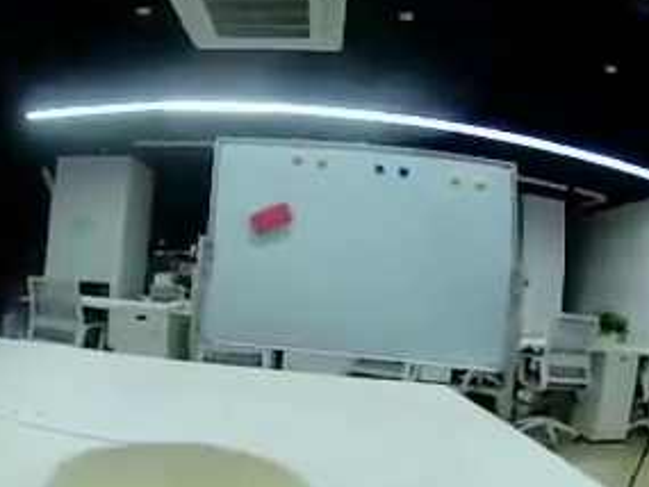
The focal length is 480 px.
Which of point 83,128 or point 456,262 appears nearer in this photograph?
point 456,262

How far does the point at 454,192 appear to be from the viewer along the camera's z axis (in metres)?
1.353

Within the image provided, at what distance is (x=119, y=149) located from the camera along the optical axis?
221.90 inches

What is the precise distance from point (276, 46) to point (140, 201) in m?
3.731

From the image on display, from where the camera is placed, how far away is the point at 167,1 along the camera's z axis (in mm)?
2591

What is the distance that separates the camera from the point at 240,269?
4.344 ft

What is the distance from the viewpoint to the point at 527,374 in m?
3.756

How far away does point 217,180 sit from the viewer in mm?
1354

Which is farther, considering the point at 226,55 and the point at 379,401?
the point at 226,55

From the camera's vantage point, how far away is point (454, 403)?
905 millimetres

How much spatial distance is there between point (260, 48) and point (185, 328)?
2128 millimetres

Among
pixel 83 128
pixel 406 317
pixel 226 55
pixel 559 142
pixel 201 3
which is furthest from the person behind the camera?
pixel 83 128

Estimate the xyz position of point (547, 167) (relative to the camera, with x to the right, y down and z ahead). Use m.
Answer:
(2.733, -0.967, 5.311)

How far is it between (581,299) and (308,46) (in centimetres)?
460.4

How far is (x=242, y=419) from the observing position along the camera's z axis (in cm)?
63.1

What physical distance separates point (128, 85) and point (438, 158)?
3.254 meters

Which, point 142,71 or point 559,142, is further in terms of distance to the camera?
point 559,142

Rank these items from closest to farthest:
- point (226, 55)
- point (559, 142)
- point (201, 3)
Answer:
point (201, 3)
point (226, 55)
point (559, 142)

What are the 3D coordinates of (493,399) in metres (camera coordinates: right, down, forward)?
(1.460, 1.201, 3.685)

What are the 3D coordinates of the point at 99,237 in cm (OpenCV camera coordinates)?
(-278.4, -11.8, 553.4)

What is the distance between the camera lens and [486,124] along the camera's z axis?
4.286 m

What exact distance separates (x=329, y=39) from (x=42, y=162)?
4431 mm

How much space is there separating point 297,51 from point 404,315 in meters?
2.531
